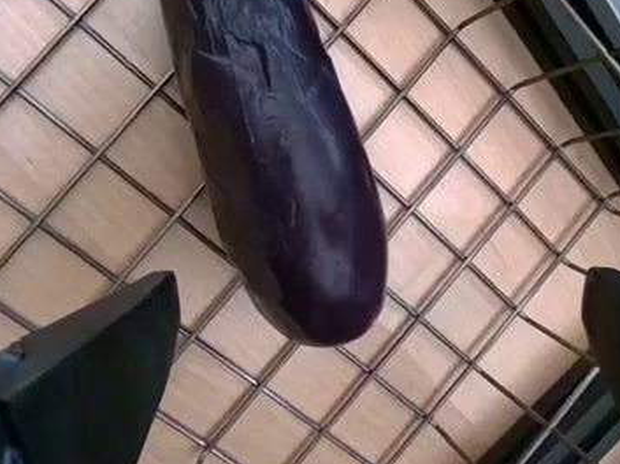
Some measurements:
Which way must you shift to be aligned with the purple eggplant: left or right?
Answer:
left
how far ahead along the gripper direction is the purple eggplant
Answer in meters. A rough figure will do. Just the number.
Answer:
0.04
